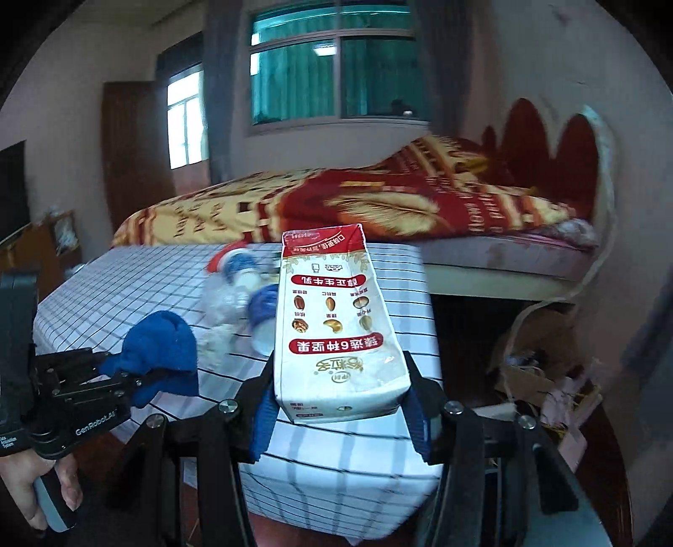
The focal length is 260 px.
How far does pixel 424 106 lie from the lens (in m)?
1.683

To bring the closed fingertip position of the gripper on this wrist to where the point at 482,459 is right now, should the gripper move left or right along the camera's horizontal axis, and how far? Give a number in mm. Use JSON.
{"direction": "right", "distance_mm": 36}

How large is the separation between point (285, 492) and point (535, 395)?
79.0 cm

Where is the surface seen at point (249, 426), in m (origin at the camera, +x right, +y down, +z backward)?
(-0.028, 0.042, -0.068)

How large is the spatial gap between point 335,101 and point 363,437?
90.63 inches

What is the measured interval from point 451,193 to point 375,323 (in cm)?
71.1

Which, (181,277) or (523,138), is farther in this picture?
(523,138)

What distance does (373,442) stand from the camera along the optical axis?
0.199 metres

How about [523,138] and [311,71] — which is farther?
[311,71]

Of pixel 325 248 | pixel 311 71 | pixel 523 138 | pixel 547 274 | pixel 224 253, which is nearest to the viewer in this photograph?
pixel 325 248

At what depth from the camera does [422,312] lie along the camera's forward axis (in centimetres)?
37.0

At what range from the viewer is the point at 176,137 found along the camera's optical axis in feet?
6.949

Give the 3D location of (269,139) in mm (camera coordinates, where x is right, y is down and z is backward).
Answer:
(-611, -1309, -1908)

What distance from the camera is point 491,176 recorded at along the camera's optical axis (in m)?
1.122

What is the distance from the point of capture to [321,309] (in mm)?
108

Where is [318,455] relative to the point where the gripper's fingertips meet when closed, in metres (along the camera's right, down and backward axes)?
(-0.020, 0.108, -0.062)

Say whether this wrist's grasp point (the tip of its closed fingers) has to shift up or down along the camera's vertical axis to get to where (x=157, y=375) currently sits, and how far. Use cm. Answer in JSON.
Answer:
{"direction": "down", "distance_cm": 2.8}

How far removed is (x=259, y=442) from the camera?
6.7cm

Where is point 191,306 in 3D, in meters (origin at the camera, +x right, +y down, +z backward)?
(-0.270, 0.028, -0.415)

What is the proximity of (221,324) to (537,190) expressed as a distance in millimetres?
1196

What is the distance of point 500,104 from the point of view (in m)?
1.145

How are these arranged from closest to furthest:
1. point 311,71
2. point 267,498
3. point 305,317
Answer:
point 305,317, point 267,498, point 311,71

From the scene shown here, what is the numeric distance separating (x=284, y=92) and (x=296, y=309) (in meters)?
2.451

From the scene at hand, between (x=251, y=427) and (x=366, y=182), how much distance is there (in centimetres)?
100.0

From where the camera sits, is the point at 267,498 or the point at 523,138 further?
the point at 523,138

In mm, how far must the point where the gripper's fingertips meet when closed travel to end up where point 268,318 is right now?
156

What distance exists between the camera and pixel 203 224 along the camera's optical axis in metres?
0.731
